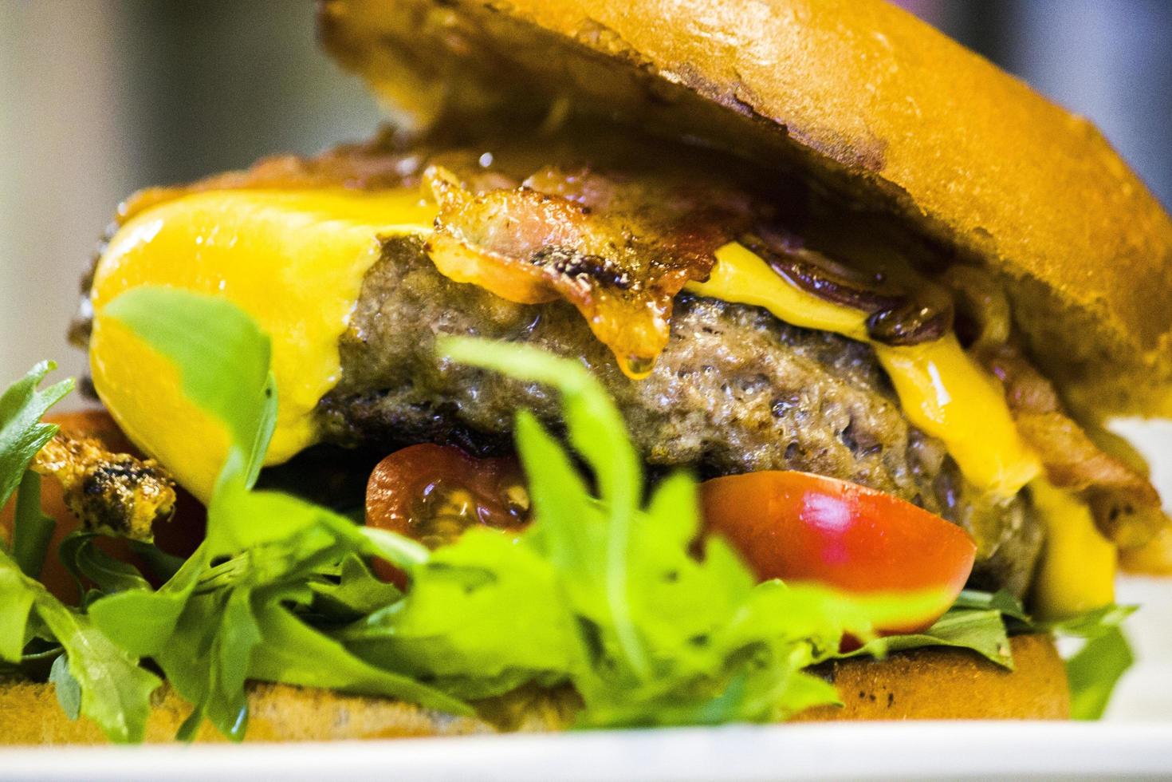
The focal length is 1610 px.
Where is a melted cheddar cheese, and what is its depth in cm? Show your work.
Position in the image: (322, 294)
Edge pixels: (97, 274), (1082, 505)
Span in the image = √((1082 − 97)² + (505 − 274)²) = 1012 px
Real span ≈ 10.6 cm
Depth = focal length × real span ÷ span in the image = 1610 × 10.6 ÷ 1012 = 16.9 cm
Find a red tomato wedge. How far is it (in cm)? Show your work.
Position in the image: (839, 536)
Edge pixels: (701, 499), (970, 571)
Span in the image = √((970 − 701)² + (571 − 499)²) = 278 px
Real span ≈ 2.7 cm
Depth = focal length × real span ÷ span in the image = 1610 × 2.7 ÷ 278 = 15.6 cm
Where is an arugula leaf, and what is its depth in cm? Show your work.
Position in the image: (587, 441)
Edge pixels: (528, 347), (648, 671)
Span in the image = √((648 − 528)² + (671 − 347)²) = 346 px
Real span ≈ 2.7 cm
Depth = focal length × real span ÷ span in the image = 1610 × 2.7 ÷ 346 = 12.6 cm
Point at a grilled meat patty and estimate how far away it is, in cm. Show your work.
Position in the image: (665, 412)
Edge pixels: (348, 331), (1040, 530)
Span in the image = √((1040 − 348)² + (530 − 331)²) = 720 px
Real span ≈ 7.3 cm
Depth = focal length × real span ÷ span in the image = 1610 × 7.3 ÷ 720 = 16.3 cm
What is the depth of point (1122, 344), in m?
0.181
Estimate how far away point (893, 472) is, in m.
0.170
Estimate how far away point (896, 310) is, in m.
0.170
